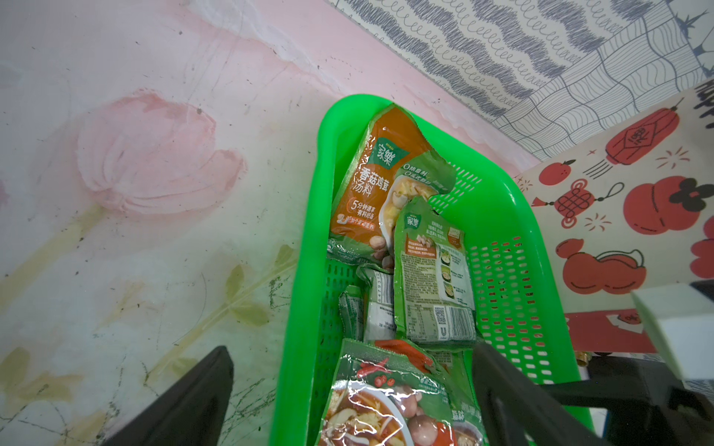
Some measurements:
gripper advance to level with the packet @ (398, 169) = 19.2 cm
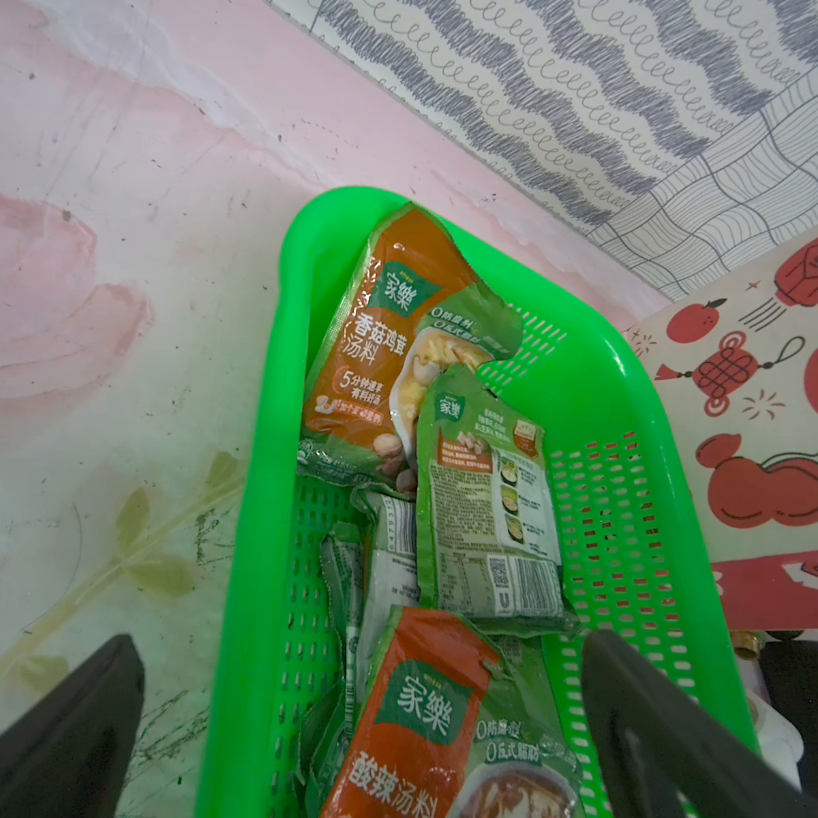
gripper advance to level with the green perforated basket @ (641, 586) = 12.9 cm
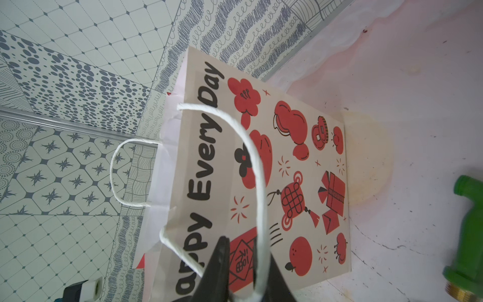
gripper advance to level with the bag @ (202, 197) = 3.6 cm
